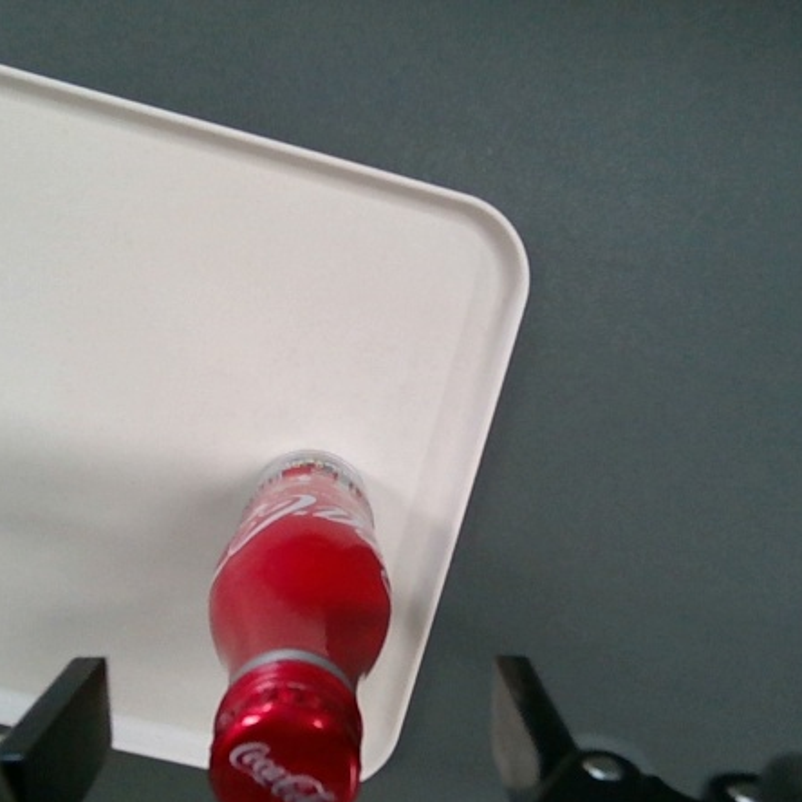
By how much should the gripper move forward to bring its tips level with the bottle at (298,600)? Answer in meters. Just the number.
0.020
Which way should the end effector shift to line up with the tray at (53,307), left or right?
left
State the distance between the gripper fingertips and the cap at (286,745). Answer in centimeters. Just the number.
2.2
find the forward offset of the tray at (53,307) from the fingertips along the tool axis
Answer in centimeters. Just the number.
13.9
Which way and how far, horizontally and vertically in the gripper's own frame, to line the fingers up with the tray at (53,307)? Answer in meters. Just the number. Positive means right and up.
(-0.106, 0.088)
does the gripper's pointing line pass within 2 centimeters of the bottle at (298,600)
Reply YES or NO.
YES
